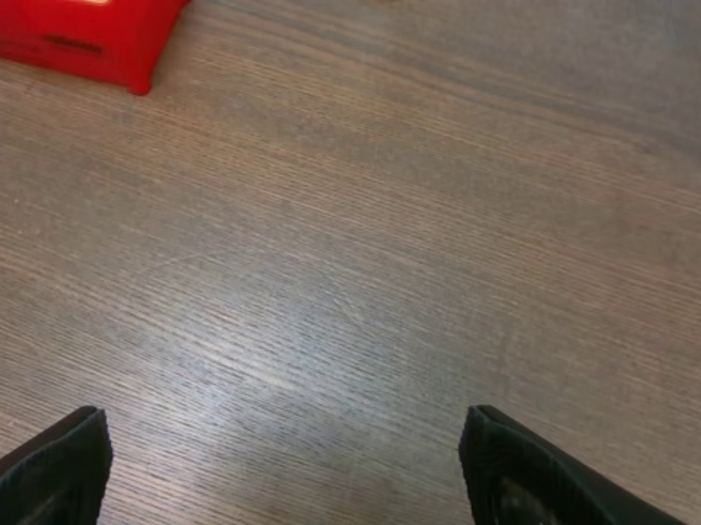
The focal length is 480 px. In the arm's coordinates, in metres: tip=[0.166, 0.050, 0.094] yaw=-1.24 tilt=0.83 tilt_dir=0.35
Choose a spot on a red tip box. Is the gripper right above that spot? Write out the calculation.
Red tip box: at (54, 29)
Where the gripper would land: (290, 422)
Gap right in the picture ≈ -0.121 m
Gap up in the picture ≈ 0.183 m
Picture right, in the arm's axes = (cos(yaw), sin(yaw)) = (cos(-1.24), sin(-1.24)) = (0.325, -0.946)
Picture up, in the arm's axes = (-sin(yaw), cos(yaw)) = (0.946, 0.325)
Move = gap right · picture right + gap up · picture up = -0.121 · (0.325, -0.946) + 0.183 · (0.946, 0.325) = (0.134, 0.174) m
Target = tip + move = (0.166, 0.050) + (0.134, 0.174) = (0.300, 0.224) m
Distance to move = √(0.134² + 0.174²) = 0.220 m
Lined up (within 0.02 m)? 0.220 ≥ 0.02, so no
